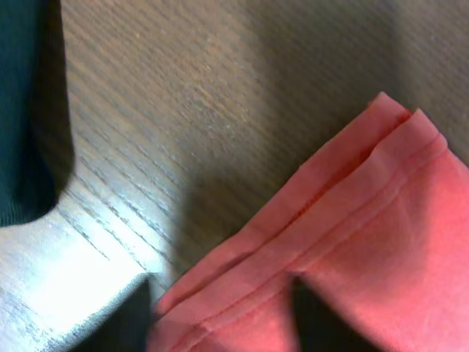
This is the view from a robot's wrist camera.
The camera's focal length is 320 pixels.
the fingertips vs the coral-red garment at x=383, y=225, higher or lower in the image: lower
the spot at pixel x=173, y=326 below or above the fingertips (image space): below
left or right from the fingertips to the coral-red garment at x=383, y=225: right
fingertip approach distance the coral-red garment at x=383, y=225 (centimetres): 4.0
